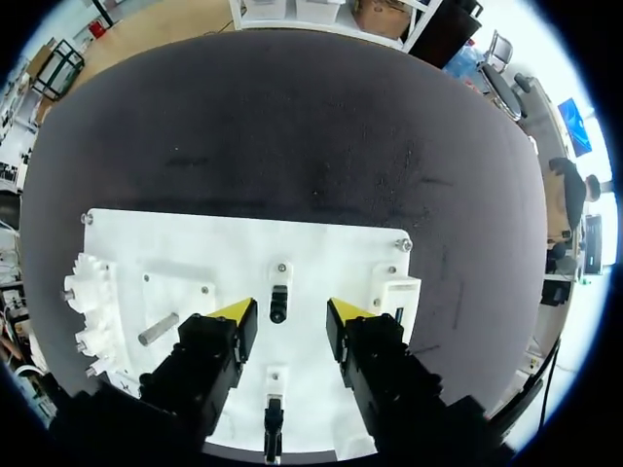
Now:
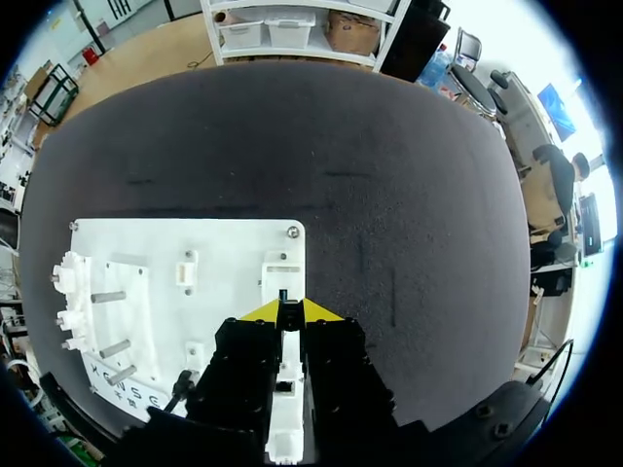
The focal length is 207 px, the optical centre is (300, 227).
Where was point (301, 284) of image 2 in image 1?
[415, 302]
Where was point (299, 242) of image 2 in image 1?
[406, 254]
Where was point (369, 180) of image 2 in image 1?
[453, 190]
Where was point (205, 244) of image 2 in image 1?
[302, 255]
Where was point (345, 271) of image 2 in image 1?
[431, 281]
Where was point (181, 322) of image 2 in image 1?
[263, 346]
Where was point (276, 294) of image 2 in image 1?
[394, 313]
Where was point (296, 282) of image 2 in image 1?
[411, 300]
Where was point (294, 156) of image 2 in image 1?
[393, 154]
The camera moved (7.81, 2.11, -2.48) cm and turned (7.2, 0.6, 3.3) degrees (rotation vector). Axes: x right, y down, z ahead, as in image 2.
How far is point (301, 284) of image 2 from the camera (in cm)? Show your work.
In image 1: (415, 302)
Lens distortion: too large to triangulate
Depth by eye ≈ 13.5 cm
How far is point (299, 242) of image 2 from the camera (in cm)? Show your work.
In image 1: (406, 254)
Lens distortion: too large to triangulate
Depth by eye ≈ 16.1 cm
